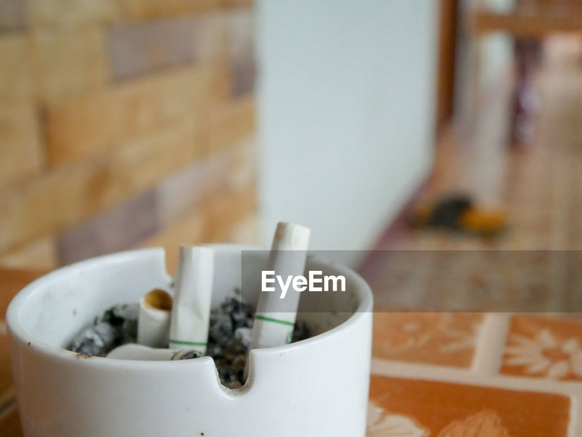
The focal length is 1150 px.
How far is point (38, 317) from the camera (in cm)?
27.4
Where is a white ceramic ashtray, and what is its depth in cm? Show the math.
Position in the image: (187, 401)
Edges: (16, 388), (366, 409)
Apparent size = √((366 − 16)² + (409 − 388)²) = 351 px
Real size ≈ 7.7 cm
Distance from the camera = focal length × real size / apparent size = 1150 × 7.7 / 351 = 25.2 cm
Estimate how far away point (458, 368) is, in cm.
32.6
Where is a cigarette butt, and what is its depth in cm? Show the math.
Position in the image: (272, 302)
Edges: (245, 375), (296, 225)
Apparent size = √((296 − 245)² + (375 − 225)²) = 158 px
Real size ≈ 3.8 cm
Distance from the camera = focal length × real size / apparent size = 1150 × 3.8 / 158 = 27.7 cm
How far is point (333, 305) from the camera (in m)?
0.293
